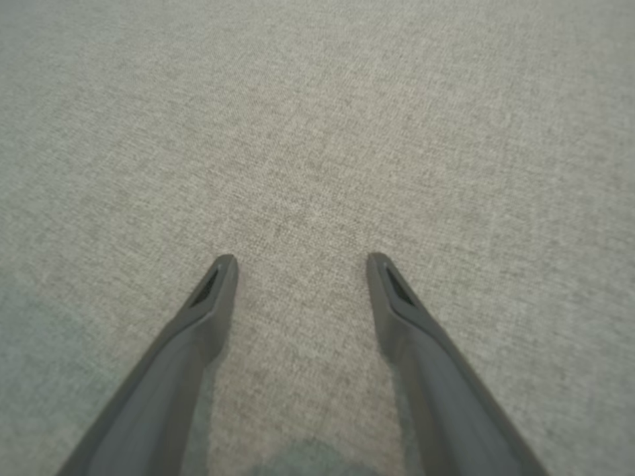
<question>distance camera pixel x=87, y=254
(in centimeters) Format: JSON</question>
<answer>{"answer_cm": 10.2}</answer>
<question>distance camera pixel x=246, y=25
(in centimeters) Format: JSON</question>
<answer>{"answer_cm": 16.6}</answer>
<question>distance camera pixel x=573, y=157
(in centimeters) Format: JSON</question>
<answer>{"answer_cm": 11.8}</answer>
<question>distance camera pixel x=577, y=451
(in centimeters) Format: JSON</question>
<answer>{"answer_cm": 7.7}</answer>
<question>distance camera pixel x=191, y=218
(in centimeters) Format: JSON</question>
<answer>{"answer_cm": 10.7}</answer>
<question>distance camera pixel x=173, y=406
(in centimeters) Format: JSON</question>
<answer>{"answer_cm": 6.2}</answer>
